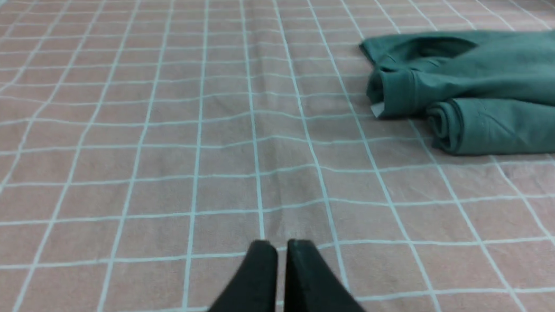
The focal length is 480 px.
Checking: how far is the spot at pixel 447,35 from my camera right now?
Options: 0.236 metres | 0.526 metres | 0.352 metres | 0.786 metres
0.526 metres
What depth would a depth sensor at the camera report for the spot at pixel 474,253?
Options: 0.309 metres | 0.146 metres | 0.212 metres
0.309 metres
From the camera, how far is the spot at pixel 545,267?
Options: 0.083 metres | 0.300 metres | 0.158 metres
0.300 metres
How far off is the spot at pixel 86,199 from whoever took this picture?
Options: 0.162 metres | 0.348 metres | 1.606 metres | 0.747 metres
0.348 metres
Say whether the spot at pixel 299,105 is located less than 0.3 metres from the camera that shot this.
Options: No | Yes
No
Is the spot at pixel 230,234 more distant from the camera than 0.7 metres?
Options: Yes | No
No
